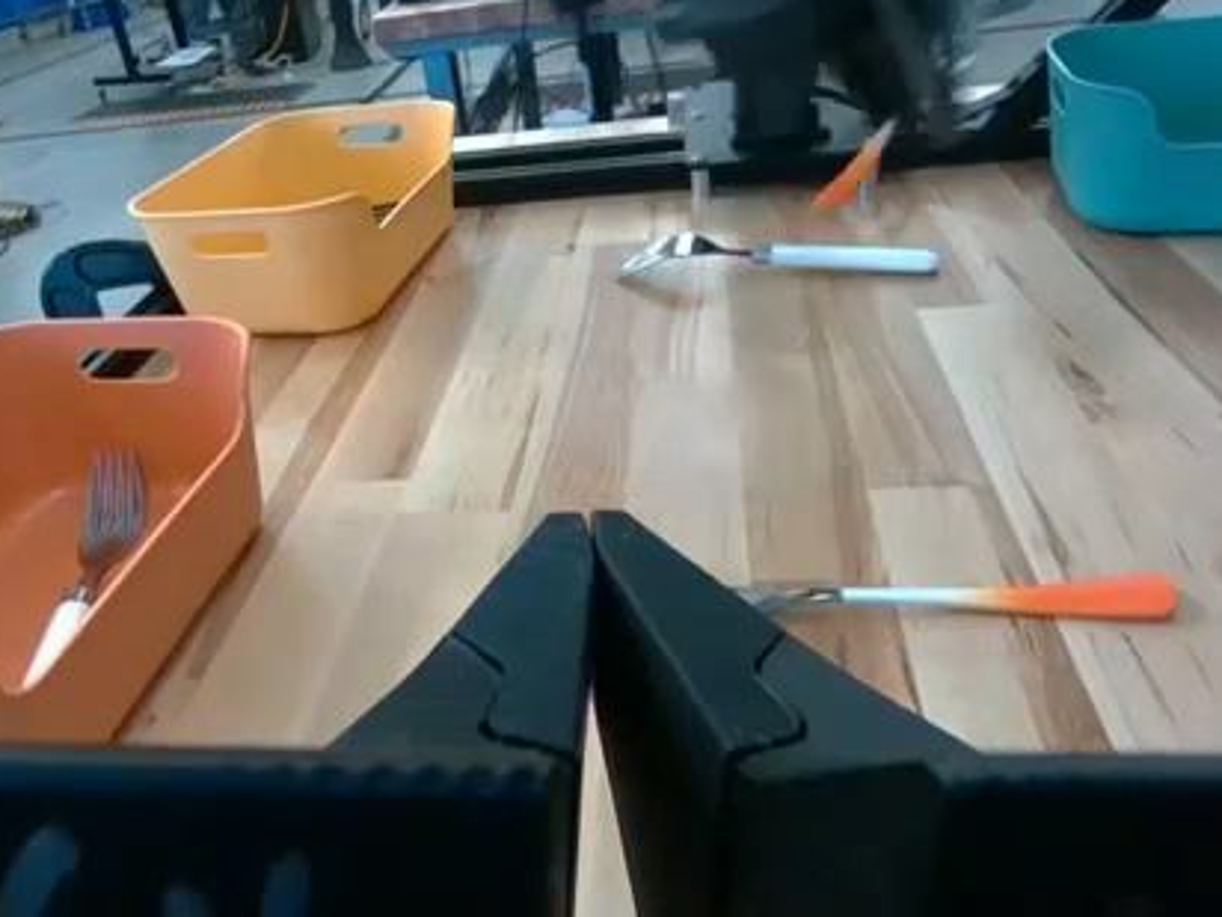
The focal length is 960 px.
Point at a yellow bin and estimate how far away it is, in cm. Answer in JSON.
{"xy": [295, 224], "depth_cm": 49.1}
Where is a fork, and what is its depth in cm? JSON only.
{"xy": [117, 497], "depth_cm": 39.3}
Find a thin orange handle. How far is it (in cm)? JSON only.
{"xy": [1116, 595], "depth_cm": 28.7}
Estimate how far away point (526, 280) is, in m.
0.560
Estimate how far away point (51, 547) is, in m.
0.388
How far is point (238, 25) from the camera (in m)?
5.339
